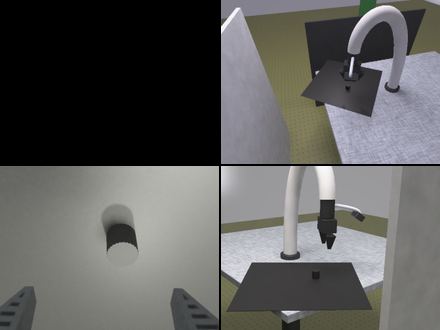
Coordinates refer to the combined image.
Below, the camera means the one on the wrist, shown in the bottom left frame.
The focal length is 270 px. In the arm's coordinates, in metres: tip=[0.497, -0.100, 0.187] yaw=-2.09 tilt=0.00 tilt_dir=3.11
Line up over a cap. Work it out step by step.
Cap: pixel (122, 245)
Where the gripper would land: (104, 195)
Error right in the picture ≈ 0.017 m
Error up in the picture ≈ -0.033 m
Picture right, in the arm's axes = (cos(yaw), sin(yaw)) = (cos(-2.09), sin(-2.09)) = (-0.496, -0.868)
Picture up, in the arm's axes = (-sin(yaw), cos(yaw)) = (0.868, -0.496)
Move = error right × picture right + error up × picture up = 0.017 × (-0.496, -0.868) + (-0.033) × (0.868, -0.496) = (-0.037, 0.002) m
Target = tip + move = (0.497, -0.100) + (-0.037, 0.002) = (0.460, -0.098) m
Length of the move = √((-0.037)² + 0.002²) = 0.037 m
Lined up before moving (within 0.02 m)? 0.037 ≥ 0.02, so no
